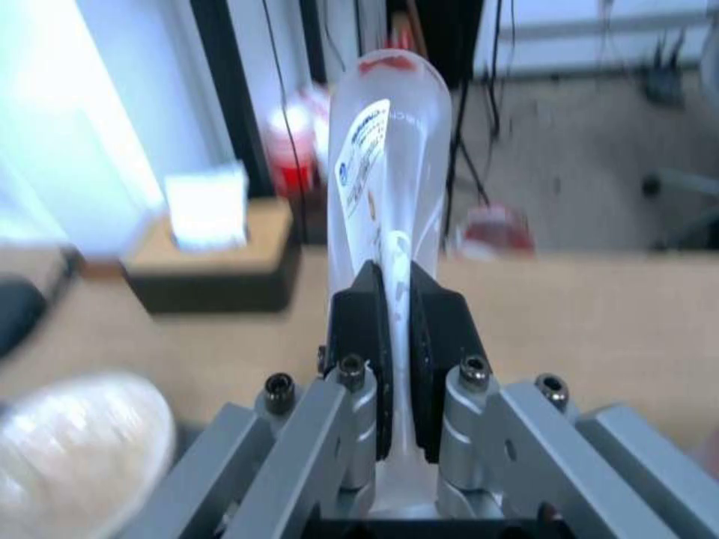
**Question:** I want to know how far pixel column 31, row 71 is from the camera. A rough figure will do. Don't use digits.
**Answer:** Forty-nine centimetres.

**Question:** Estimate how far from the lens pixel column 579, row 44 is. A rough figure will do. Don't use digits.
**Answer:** Two hundred fifteen centimetres.

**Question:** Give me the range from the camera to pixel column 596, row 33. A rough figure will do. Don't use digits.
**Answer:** Two hundred nine centimetres.

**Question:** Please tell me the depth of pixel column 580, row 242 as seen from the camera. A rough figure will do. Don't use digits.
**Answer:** One hundred fifty-two centimetres.

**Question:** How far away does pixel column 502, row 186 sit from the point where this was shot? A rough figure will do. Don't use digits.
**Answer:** One hundred seventy-six centimetres.

